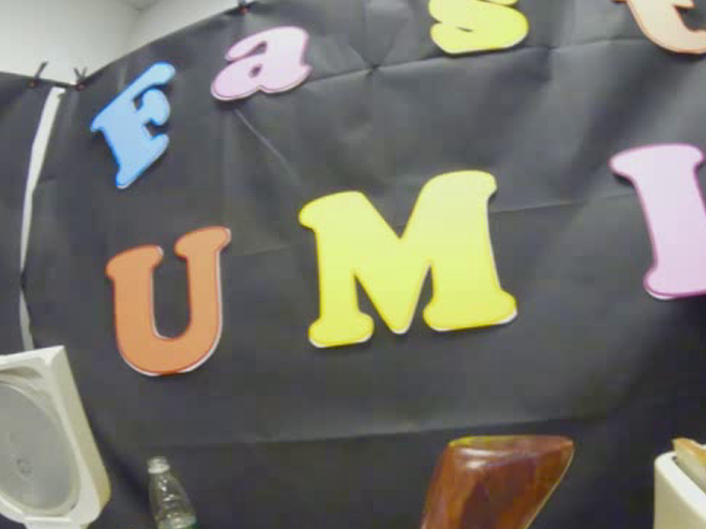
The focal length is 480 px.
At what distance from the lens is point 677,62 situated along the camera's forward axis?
2.310 ft

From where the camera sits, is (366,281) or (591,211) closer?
(591,211)

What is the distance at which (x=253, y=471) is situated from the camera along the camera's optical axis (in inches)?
31.30

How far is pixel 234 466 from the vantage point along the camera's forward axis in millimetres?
806

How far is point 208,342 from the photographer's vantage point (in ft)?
2.87

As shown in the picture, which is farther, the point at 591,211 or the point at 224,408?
the point at 224,408

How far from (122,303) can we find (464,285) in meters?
0.73

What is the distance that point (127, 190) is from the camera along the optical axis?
1.02 m

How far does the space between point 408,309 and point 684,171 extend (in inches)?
21.98

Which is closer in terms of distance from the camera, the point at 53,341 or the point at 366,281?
the point at 366,281

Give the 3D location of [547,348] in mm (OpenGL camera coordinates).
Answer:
(302, -142, -678)

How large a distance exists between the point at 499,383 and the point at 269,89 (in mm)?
842

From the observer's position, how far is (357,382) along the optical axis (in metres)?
0.78

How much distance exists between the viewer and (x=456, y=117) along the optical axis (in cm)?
84.4

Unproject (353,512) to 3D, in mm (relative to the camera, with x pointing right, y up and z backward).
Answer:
(-17, -487, -723)

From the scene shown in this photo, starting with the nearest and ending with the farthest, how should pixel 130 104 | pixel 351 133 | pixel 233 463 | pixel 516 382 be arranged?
pixel 516 382
pixel 233 463
pixel 351 133
pixel 130 104

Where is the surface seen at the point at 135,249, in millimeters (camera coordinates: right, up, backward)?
(-487, 64, -977)

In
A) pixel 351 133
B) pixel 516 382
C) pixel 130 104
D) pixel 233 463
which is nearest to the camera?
pixel 516 382

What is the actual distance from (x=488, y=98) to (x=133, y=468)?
43.98 inches

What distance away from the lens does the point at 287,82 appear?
3.213 ft

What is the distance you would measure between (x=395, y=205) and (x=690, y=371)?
1.964 feet

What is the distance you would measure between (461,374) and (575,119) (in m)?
0.56

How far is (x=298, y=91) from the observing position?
972 mm
